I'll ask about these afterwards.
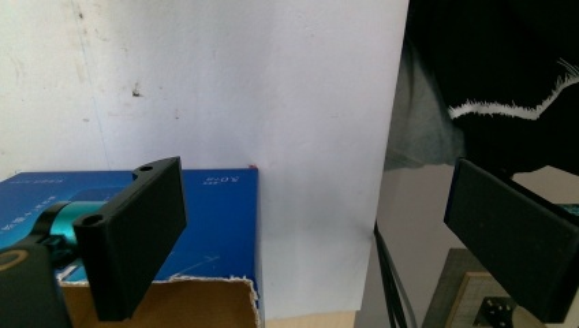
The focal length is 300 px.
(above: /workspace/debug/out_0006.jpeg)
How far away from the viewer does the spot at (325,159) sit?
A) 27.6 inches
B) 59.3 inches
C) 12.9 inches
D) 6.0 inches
C)
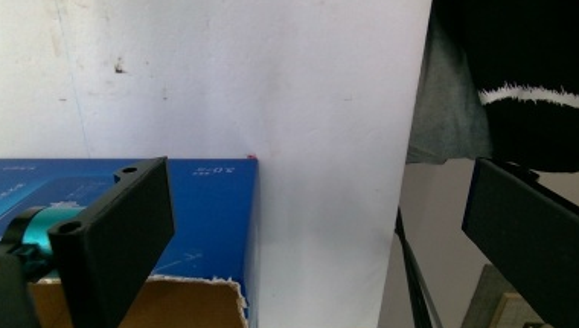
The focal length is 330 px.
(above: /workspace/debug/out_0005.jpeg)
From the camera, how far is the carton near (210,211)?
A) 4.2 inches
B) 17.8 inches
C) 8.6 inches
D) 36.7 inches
C)
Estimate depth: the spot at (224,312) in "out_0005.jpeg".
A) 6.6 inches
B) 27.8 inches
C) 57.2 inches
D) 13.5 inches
A)
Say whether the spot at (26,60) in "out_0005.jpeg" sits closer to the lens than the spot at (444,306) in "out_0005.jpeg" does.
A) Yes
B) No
A)
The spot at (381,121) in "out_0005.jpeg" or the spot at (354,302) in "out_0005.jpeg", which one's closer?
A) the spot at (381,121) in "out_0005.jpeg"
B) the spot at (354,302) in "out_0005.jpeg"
A)
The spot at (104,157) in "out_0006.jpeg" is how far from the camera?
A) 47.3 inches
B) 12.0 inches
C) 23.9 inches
B)
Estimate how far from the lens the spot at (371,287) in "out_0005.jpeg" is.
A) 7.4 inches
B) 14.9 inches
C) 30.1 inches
B)
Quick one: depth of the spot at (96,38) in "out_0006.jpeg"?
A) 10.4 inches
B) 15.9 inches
A)
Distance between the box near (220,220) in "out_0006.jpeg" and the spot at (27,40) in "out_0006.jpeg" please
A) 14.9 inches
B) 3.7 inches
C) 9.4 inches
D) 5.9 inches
C)
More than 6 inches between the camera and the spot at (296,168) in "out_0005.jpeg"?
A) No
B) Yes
B)
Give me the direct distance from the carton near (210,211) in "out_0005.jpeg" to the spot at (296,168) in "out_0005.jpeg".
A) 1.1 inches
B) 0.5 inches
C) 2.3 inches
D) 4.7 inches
D)
